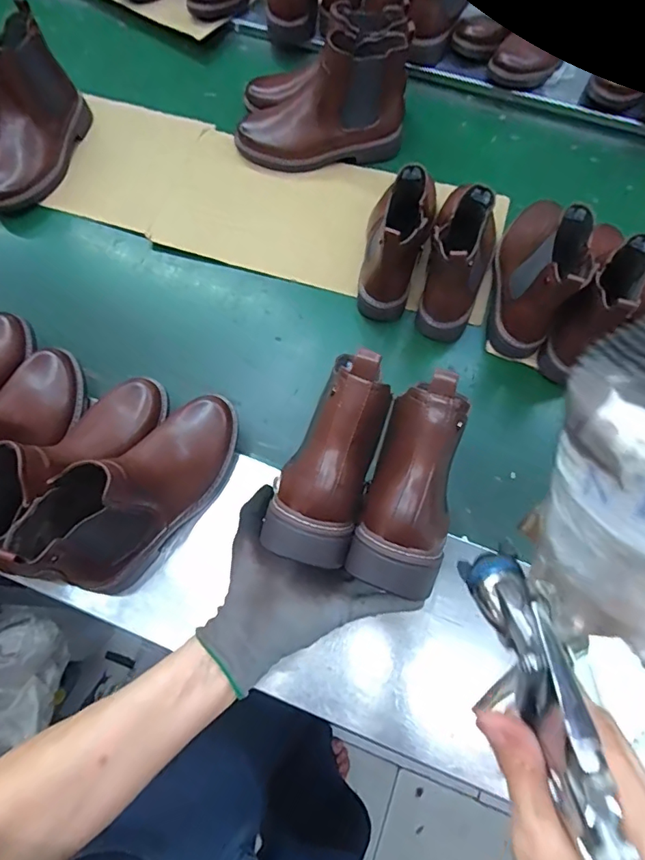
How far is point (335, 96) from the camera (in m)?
0.72
